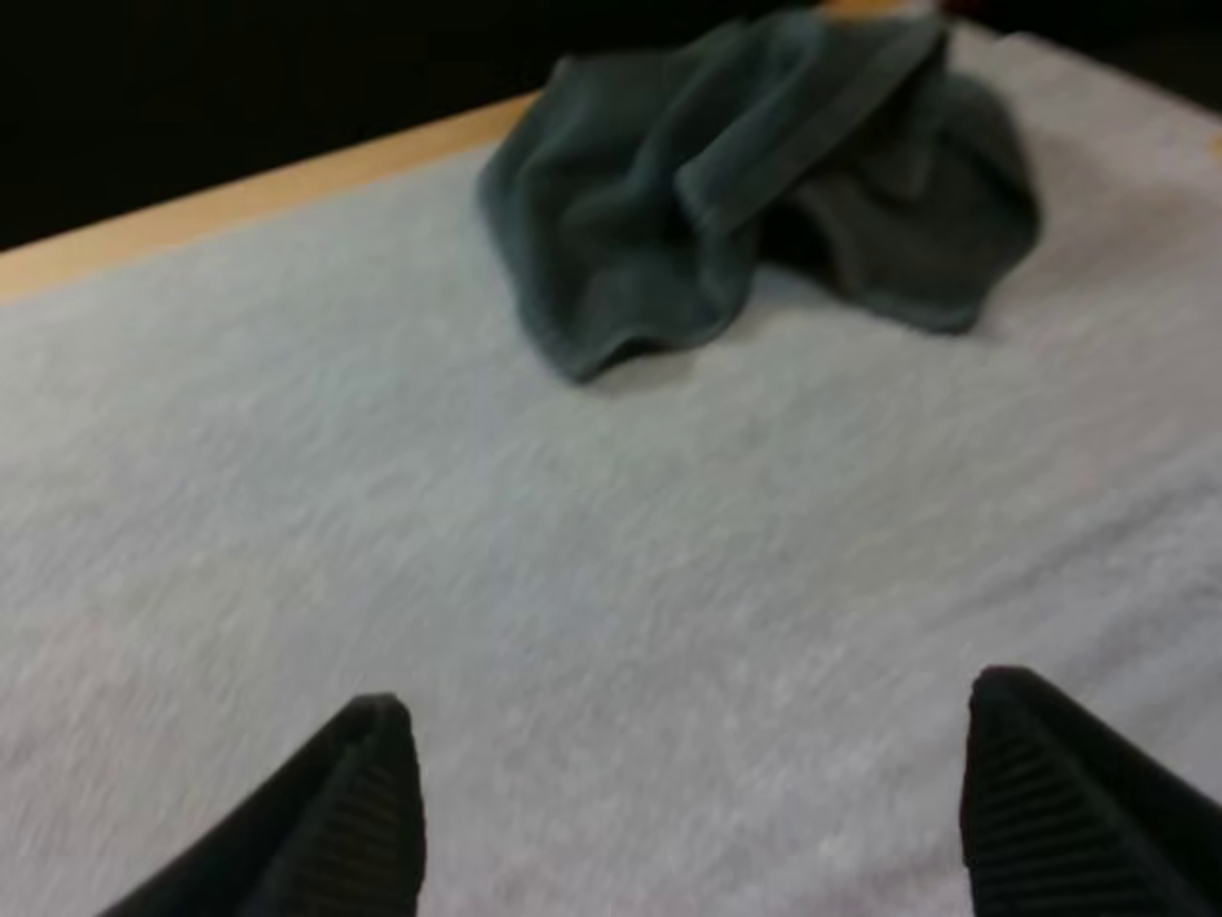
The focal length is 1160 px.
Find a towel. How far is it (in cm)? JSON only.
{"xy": [808, 142], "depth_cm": 54.1}
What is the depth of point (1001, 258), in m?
0.579
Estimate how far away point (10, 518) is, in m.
0.480
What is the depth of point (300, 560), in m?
0.457
